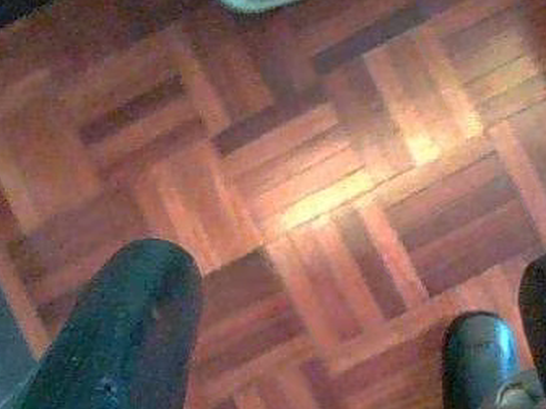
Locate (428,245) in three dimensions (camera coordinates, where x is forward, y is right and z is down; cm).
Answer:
(65.3, 15.6, 4.2)

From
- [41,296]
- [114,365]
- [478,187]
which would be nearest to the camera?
[114,365]

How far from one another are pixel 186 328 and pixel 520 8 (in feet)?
2.14

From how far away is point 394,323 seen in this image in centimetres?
65.3

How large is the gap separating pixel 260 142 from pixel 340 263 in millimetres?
151

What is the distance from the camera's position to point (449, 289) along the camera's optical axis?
0.65m

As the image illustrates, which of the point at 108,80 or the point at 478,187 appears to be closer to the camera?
the point at 478,187

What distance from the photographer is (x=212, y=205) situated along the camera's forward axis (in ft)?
2.28

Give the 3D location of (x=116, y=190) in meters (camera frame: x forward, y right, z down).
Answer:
(0.717, -0.167, -0.014)

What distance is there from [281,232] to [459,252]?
18.1cm

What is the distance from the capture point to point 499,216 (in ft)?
2.11

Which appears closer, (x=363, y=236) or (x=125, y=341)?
(x=125, y=341)

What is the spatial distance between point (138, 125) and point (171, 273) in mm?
646

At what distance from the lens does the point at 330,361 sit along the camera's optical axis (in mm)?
660

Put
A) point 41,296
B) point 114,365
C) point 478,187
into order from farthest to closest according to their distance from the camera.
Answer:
1. point 41,296
2. point 478,187
3. point 114,365

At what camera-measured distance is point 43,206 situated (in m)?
0.73

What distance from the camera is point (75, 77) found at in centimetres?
73.4

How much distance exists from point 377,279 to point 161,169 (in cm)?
25.6

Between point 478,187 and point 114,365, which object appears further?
point 478,187

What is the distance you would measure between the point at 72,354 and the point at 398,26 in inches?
25.71

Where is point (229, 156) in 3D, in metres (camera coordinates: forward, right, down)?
(0.696, -0.044, -0.049)

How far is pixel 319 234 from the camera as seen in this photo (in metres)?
0.67

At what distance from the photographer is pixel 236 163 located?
0.69 m
